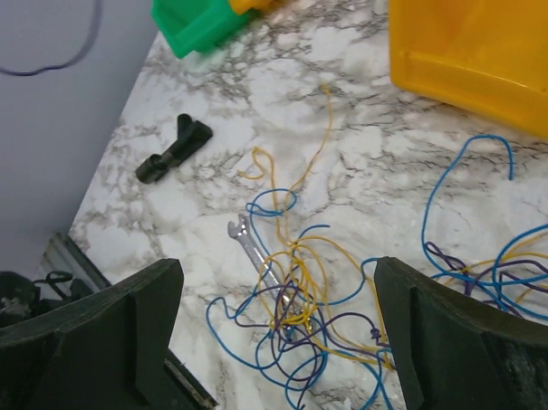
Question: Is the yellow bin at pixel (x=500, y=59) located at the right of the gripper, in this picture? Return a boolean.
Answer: true

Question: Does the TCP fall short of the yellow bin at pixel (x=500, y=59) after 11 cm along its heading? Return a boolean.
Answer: true

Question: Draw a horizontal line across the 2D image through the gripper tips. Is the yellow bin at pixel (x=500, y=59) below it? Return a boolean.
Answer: false

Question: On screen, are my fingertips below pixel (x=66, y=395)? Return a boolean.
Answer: false

